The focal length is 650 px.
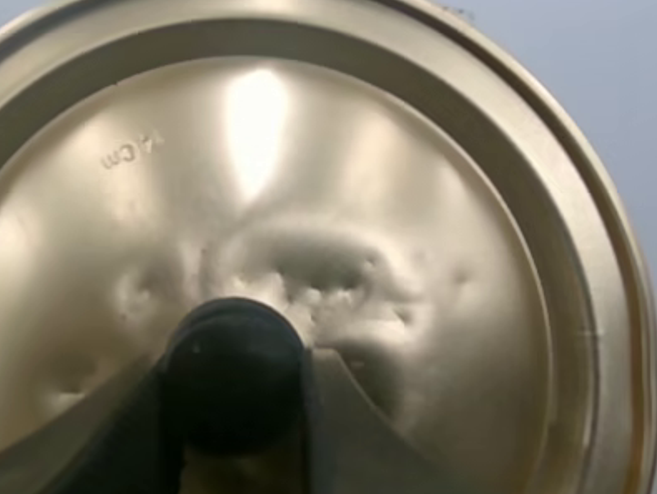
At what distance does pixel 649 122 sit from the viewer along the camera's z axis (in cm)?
34.8

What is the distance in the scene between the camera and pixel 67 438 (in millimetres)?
86

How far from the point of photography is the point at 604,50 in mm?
343

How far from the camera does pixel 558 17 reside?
0.340 metres

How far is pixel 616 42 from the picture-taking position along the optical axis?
0.343 meters

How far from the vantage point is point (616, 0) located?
1.119ft
